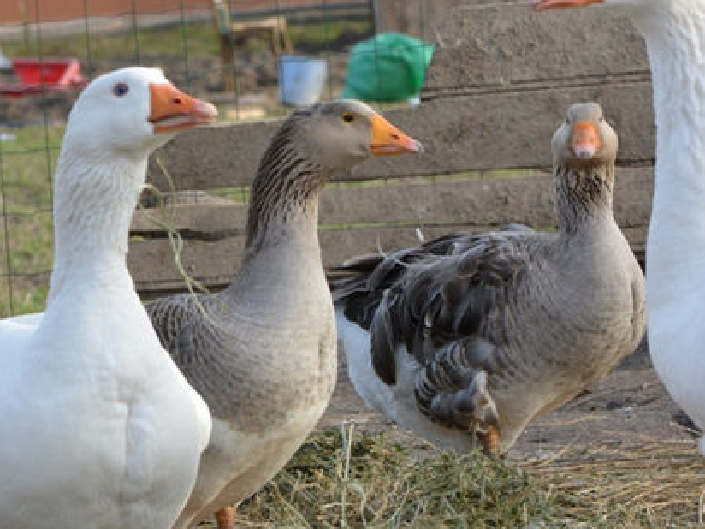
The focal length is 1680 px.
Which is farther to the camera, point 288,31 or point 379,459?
point 288,31

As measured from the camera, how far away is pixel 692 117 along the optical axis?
426cm

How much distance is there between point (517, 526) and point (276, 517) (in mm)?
1014

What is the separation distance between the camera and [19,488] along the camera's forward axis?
4.02 m

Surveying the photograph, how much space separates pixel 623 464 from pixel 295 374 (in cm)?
177

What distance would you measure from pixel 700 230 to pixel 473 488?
1.44 m

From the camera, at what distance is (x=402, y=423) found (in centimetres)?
660

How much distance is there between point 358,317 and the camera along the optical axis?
6989 millimetres

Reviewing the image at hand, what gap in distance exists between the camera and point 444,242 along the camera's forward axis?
6.90 metres

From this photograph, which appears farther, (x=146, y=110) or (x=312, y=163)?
(x=312, y=163)

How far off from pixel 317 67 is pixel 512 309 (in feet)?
32.4

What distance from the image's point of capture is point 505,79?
815cm

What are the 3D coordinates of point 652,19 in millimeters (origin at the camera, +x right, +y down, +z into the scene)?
(745, -608, 4289)

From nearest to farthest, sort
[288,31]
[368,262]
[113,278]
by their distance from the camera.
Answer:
[113,278] → [368,262] → [288,31]

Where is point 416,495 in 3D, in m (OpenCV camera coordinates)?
(0.20, 0.73, 5.35)

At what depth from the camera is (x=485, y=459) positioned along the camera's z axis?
18.3 feet

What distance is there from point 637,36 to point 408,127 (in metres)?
1.13

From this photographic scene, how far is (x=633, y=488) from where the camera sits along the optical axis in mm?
5959

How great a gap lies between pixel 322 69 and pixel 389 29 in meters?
2.39

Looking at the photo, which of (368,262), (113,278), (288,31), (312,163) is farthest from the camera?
(288,31)

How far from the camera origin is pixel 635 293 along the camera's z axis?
6.12 meters

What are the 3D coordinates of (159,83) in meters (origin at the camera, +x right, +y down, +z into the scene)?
(-0.50, -0.48, 4.41)

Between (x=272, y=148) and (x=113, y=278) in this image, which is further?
(x=272, y=148)
